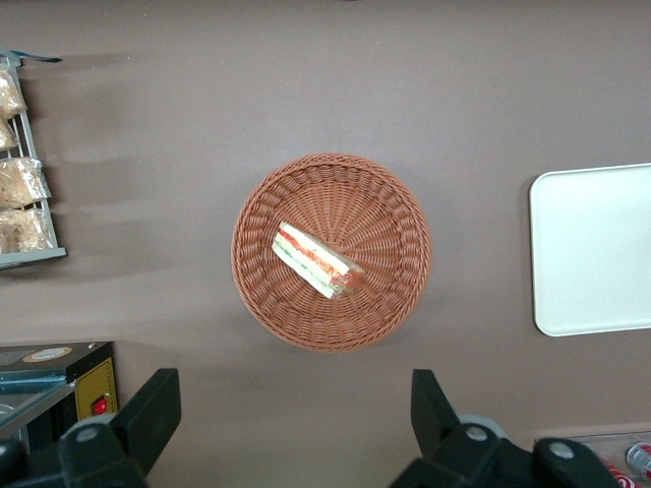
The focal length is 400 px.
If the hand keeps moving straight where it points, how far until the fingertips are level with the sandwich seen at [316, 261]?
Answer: Around 36.4 centimeters
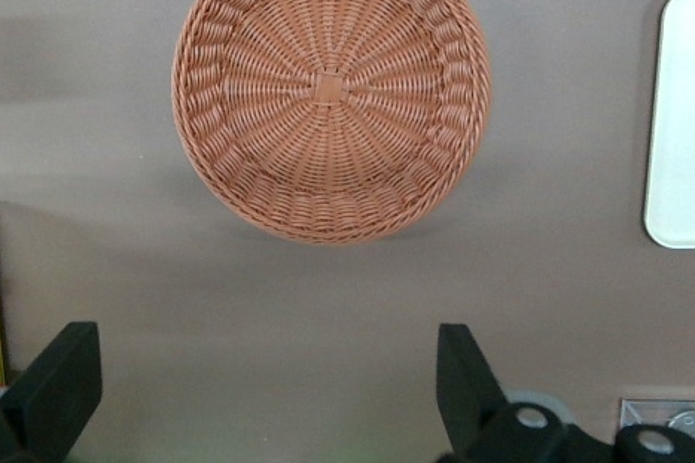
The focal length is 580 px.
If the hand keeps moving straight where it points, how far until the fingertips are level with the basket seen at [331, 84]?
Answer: Around 42.2 centimeters
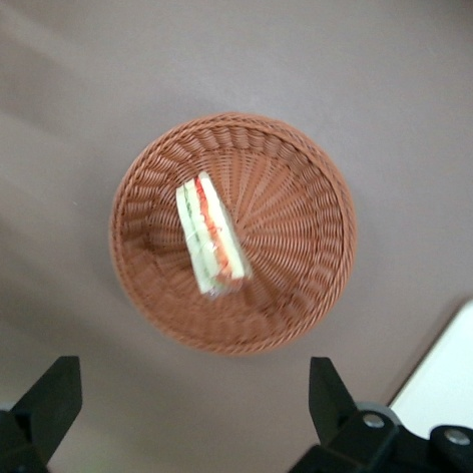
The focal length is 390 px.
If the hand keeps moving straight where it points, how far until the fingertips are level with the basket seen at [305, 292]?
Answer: Around 32.9 centimeters
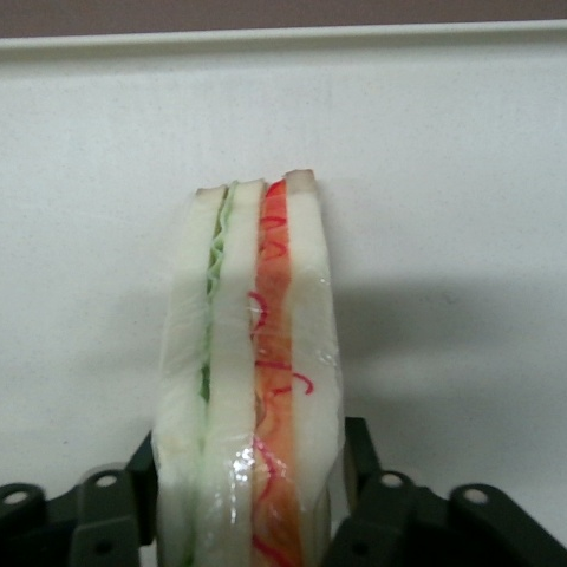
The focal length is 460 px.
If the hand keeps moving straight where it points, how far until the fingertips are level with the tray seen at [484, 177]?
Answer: Around 4.2 centimeters
